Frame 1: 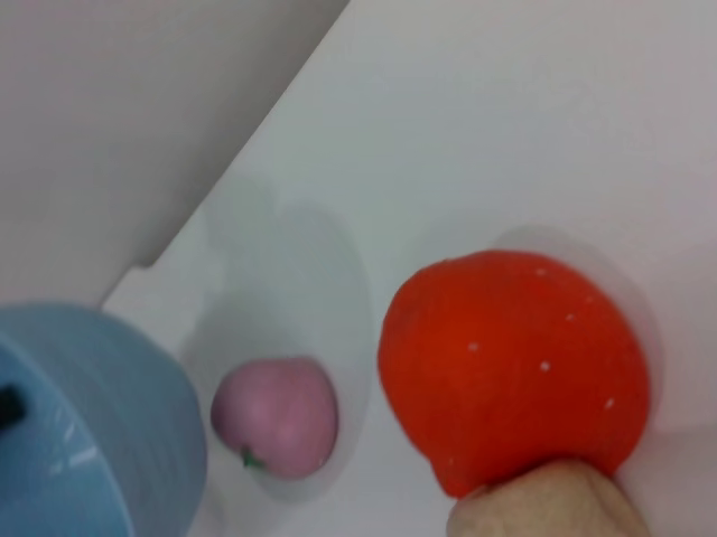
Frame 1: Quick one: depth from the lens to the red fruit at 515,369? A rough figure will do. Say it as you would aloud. Nineteen centimetres
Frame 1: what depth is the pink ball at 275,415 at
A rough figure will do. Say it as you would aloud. Thirty-one centimetres
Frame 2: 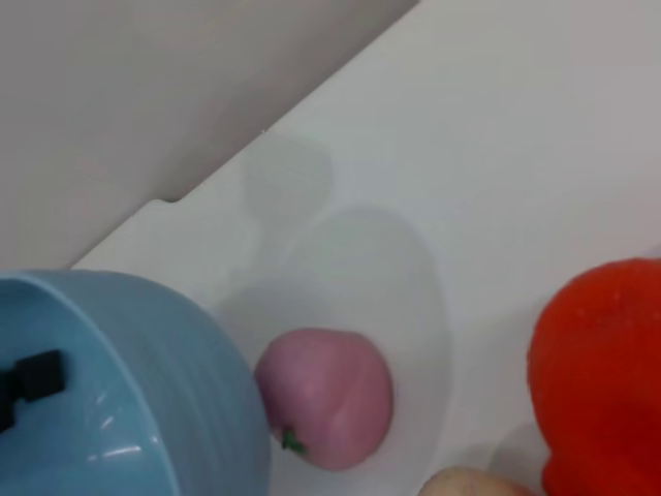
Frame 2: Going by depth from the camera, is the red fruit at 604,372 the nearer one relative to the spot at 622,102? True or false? True
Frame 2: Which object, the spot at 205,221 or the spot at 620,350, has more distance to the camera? The spot at 205,221
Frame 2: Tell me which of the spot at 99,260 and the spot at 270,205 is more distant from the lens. The spot at 99,260
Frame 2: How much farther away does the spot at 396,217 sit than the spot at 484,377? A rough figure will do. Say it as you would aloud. Six centimetres
